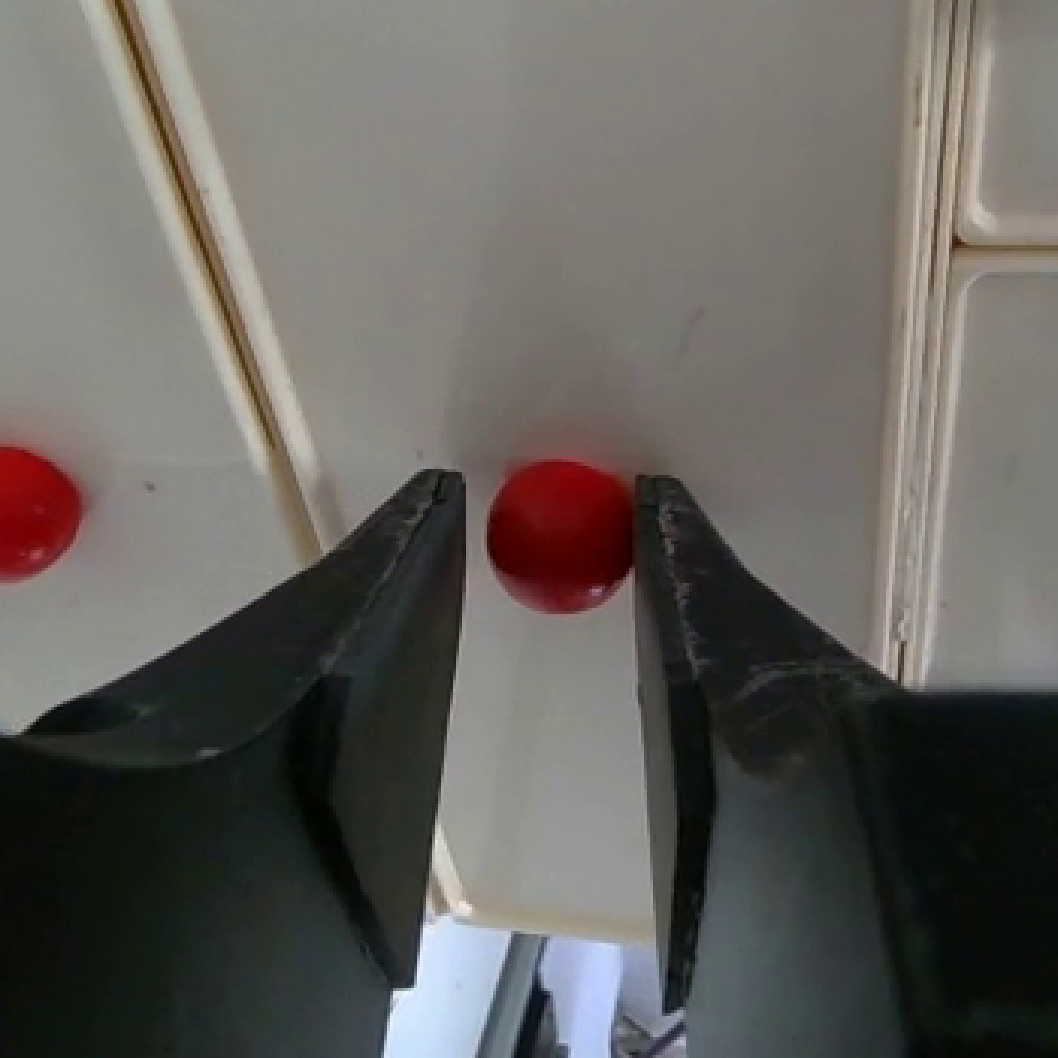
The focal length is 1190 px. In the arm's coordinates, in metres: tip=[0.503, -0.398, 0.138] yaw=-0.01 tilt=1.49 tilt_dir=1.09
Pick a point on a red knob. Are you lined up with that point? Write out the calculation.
Red knob: pixel (1, 518)
Spot straight below the gripper: (545, 498)
Error right in the picture ≈ -0.004 m
Error up in the picture ≈ -0.002 m
Picture right, in the arm's axes = (cos(yaw), sin(yaw)) = (cos(-0.01), sin(-0.01)) = (1.000, -0.010)
Picture up, in the arm's axes = (-sin(yaw), cos(yaw)) = (0.010, 1.000)
Move = error right × picture right + error up × picture up = -0.004 × (1.000, -0.010) + (-0.002) × (0.010, 1.000) = (-0.004, -0.002) m
Goal = tip + move = (0.503, -0.398) + (-0.004, -0.002) = (0.499, -0.400) m
Length of the move = √((-0.004)² + (-0.002)²) = 0.004 m
Lined up (within 0.02 m)? 0.004 < 0.02, so yes
